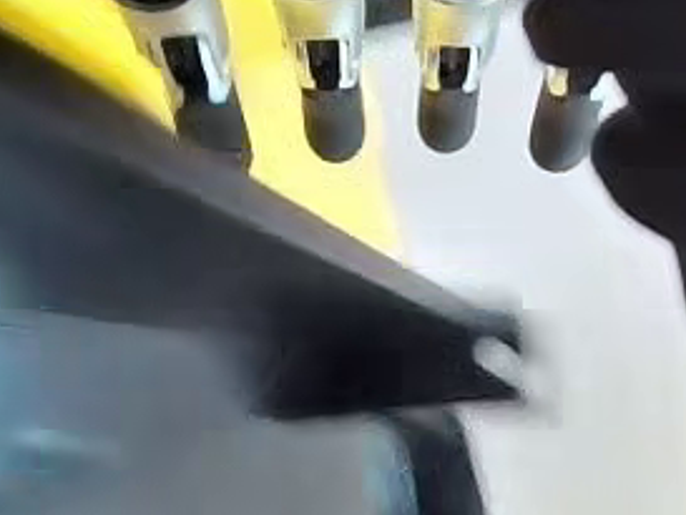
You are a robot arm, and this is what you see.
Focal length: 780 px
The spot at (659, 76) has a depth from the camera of 6 centimeters.
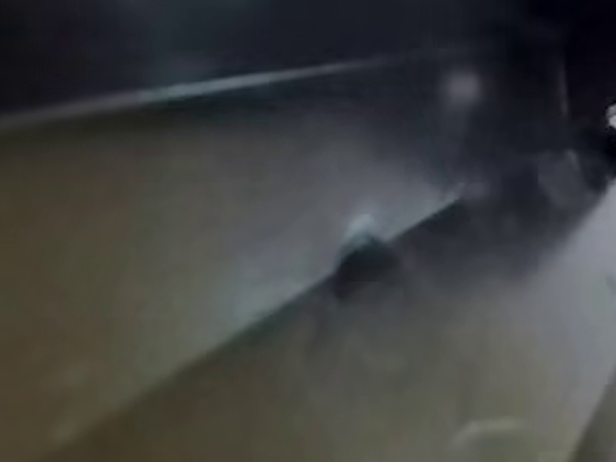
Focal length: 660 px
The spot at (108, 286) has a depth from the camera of 5 centimeters.
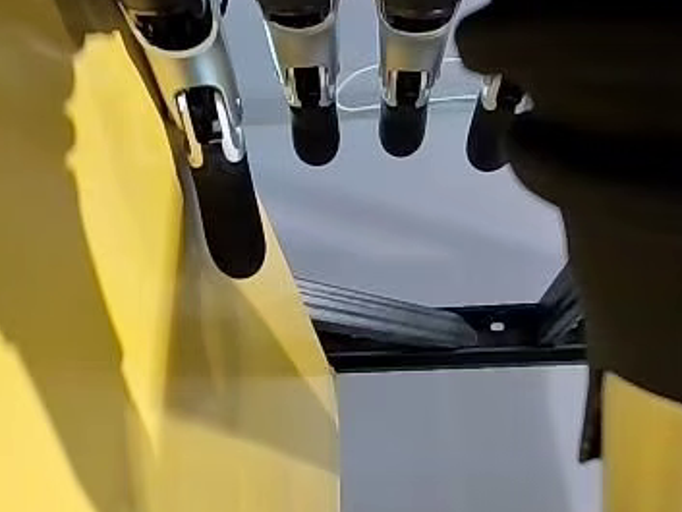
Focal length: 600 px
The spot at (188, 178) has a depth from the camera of 14 centimeters.
